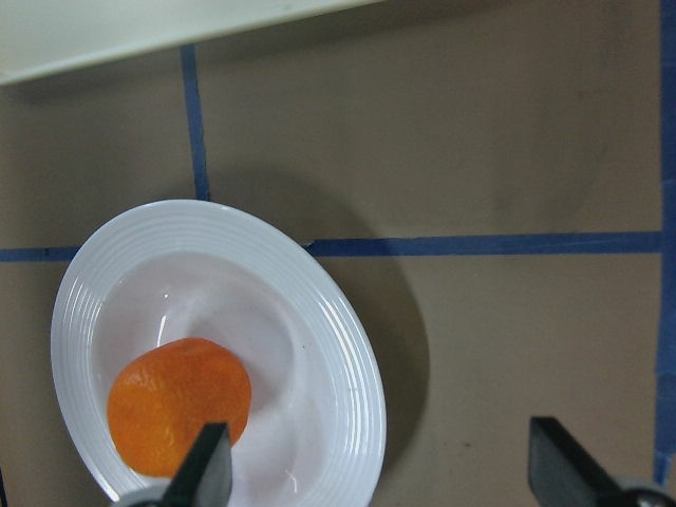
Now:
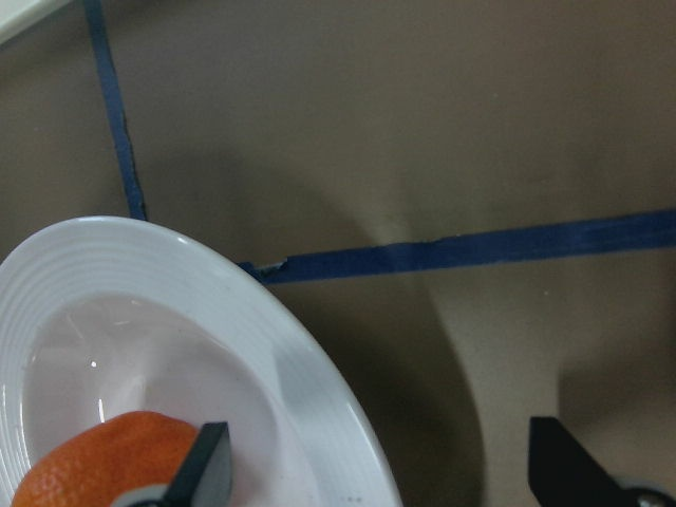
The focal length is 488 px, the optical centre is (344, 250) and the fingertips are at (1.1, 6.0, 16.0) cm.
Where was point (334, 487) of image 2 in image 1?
[340, 384]
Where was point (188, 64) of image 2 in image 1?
[257, 104]
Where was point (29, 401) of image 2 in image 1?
[100, 327]
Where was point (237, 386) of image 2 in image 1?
[268, 323]
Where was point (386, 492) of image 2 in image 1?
[375, 385]
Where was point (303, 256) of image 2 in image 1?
[326, 240]
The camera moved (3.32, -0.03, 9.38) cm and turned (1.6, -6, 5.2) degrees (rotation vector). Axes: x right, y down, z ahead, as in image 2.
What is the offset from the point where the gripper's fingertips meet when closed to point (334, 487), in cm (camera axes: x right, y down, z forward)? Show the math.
Match in image 1: (340, 384)
Lens distortion: small
Corrected for the turn = (340, 384) rotated by (-1.6, 6, -5.2) degrees = (404, 397)
Parallax in y = 397 - 487 = -90 px
Pixels from centre = 397 - 250 = 147 px
Depth = (focal length · move down - pixels from centre · move ahead) / parallax = (488 · (-0.03) - 147 · 9.38) / (-90) = (-14.64 - 1378.86) / (-90) = -1393.5 / (-90) = 15.5 cm
Right of the camera = (x - centre x) · depth / focal length = (334 - 344) · 15.5 / 488 = -0.3 cm
Down from the camera = (y - centre y) · depth / focal length = (487 - 250) · 15.5 / 488 = 7.5 cm
From the fingertips = (right, down, depth) - fingertips = (-0.3, 7.5, 15.5) - (1.1, 6.0, 16.0) = (-1.4, 1.5, -0.5) cm
Is that point where the fingertips would close? maybe
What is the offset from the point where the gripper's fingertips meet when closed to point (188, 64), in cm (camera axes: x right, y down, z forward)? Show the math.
Match in image 1: (257, 104)
Lens distortion: small
Corrected for the turn = (257, 104) rotated by (-1.6, 6, -5.2) degrees = (297, 127)
Parallax in x = 297 - 188 = 109 px
Pixels from centre = 297 - 344 = -47 px
Depth = (focal length · move right - pixels from centre · move ahead) / parallax = (488 · 3.32 - (-47) · 9.38) / 109 = (1620.16 - (-440.86)) / 109 = 2061.02 / 109 = 18.9 cm
Right of the camera = (x - centre x) · depth / focal length = (188 - 344) · 18.9 / 488 = -6.0 cm
Down from the camera = (y - centre y) · depth / focal length = (64 - 250) · 18.9 / 488 = -7.2 cm
From the fingertips = (right, down, depth) - fingertips = (-6.0, -7.2, 18.9) - (1.1, 6.0, 16.0) = (-7.1, -13.2, 2.9) cm
Is that point where the fingertips would close? no
